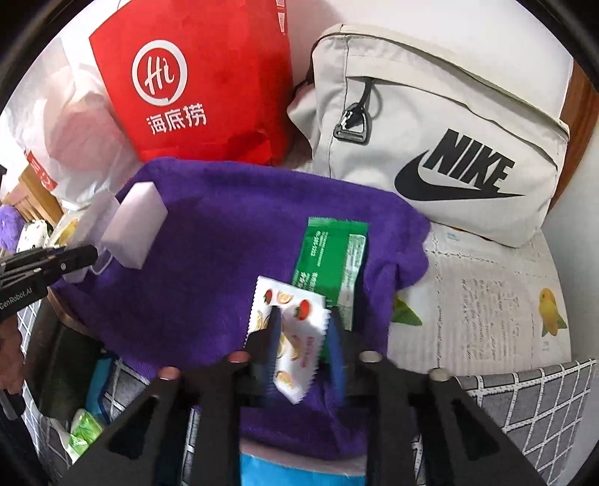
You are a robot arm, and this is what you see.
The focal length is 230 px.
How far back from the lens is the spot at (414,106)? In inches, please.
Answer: 5.8
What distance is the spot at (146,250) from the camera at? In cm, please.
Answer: 20.2
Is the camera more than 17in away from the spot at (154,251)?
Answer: No
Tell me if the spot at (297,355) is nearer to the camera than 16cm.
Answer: Yes
